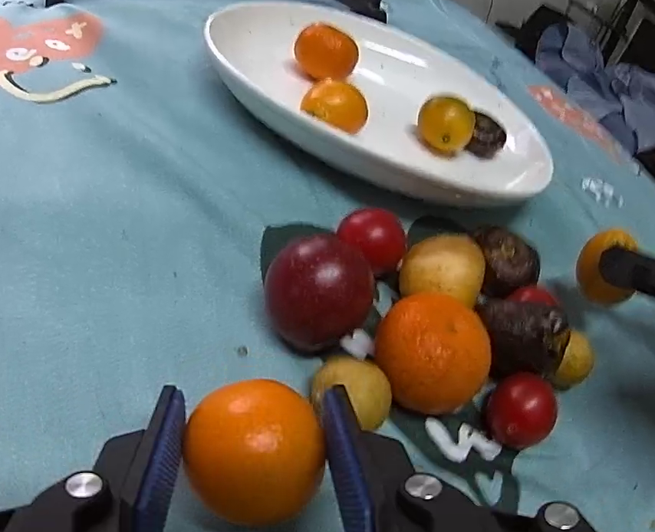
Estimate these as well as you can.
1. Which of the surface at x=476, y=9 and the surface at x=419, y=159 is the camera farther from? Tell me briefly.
The surface at x=476, y=9 is further away.
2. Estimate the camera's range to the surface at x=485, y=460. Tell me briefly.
Approximately 16.4 cm.
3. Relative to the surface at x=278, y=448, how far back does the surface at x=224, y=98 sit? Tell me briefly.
About 16.3 cm.
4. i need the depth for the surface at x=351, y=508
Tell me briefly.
8.5 cm, roughly.
